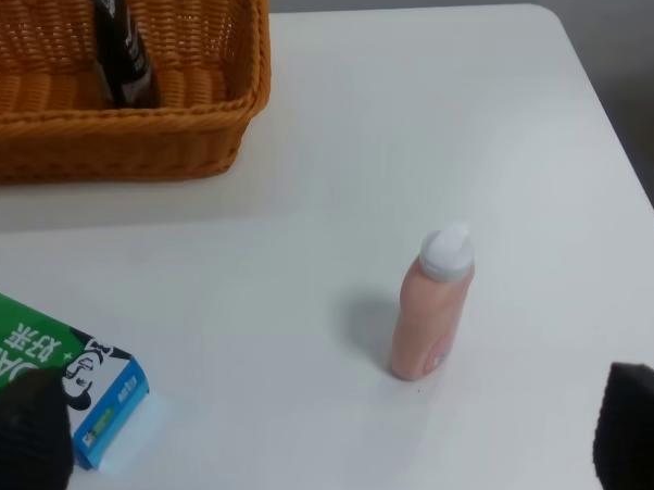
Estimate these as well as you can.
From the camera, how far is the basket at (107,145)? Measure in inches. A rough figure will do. Depth: 18 inches.
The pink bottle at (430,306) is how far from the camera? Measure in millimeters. Close to 358 millimeters.
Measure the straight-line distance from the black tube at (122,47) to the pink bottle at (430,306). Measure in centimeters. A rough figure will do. Best guess: 30 centimeters.
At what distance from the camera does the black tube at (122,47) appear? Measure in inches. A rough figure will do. Roughly 19 inches from the viewpoint.
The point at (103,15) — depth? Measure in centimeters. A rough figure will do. It's about 46 centimeters away.
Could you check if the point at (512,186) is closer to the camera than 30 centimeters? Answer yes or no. no
